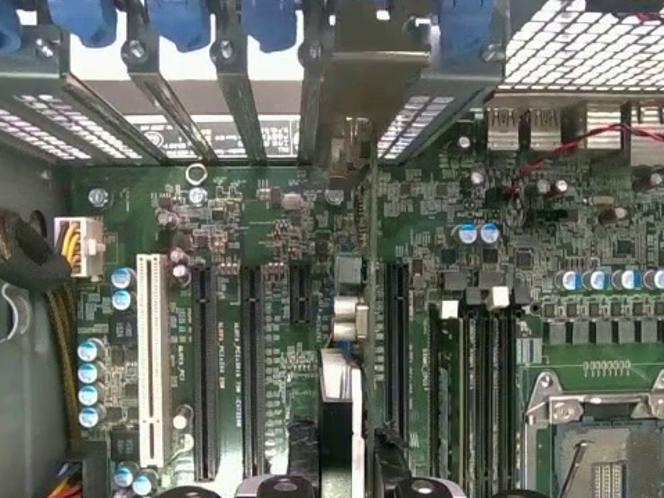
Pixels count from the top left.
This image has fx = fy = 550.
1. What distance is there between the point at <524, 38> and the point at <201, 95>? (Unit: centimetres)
9.2 cm.
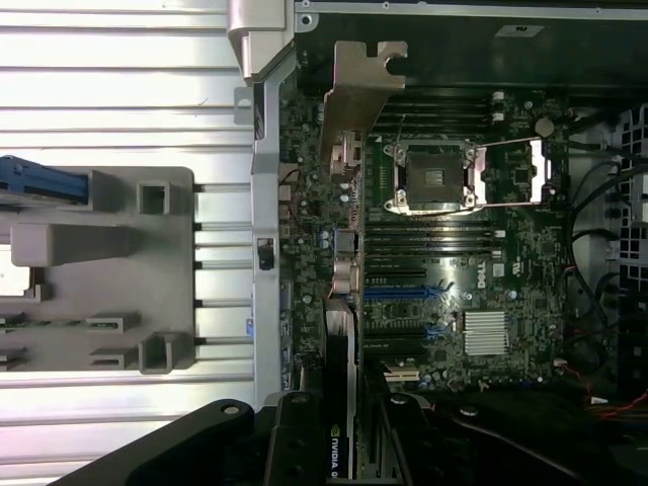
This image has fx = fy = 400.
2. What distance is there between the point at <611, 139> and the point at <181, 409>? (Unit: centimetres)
54.5 cm.
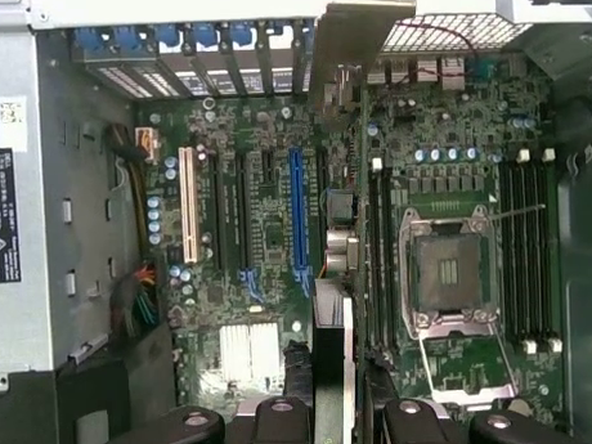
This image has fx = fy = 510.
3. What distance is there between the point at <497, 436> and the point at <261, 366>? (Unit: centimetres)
31.2 cm.
